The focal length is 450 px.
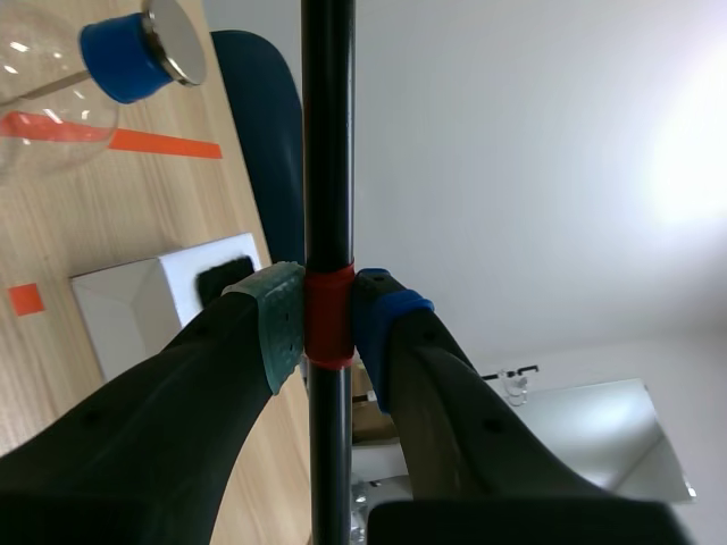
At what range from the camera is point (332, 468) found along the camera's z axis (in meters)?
0.130

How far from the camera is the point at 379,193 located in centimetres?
159.8

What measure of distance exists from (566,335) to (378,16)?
5.717 feet

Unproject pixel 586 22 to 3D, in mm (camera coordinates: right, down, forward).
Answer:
(608, -699, 1234)

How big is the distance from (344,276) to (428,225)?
1610mm

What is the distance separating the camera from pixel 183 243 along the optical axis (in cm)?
46.2

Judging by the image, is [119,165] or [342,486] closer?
[342,486]

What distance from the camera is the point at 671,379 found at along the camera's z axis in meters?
2.243

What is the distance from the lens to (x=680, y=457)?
207.9 cm

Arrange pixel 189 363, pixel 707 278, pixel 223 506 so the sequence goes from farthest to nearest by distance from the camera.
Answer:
1. pixel 707 278
2. pixel 223 506
3. pixel 189 363

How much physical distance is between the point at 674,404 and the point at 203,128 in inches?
99.31

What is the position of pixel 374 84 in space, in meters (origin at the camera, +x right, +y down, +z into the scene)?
(0.011, -0.558, 1.330)

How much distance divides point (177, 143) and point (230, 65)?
23.8 centimetres

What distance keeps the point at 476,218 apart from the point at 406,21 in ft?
2.441

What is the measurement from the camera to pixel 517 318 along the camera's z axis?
212.9cm

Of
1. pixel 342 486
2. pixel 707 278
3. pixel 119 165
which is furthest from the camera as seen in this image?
pixel 707 278

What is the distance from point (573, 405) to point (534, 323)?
52.4 cm

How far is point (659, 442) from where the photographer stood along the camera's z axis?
2.158 meters

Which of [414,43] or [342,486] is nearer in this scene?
[342,486]

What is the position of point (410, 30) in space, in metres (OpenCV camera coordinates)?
(0.112, -0.671, 1.232)

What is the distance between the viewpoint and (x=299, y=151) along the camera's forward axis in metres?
0.700

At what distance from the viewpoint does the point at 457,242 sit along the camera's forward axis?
1.768 m

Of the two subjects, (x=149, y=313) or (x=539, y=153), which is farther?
(x=539, y=153)
